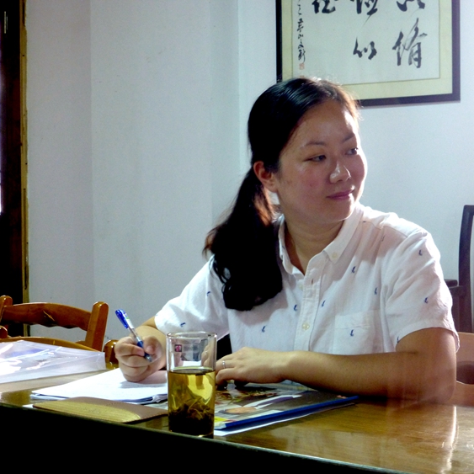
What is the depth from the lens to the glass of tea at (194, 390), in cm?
158.0
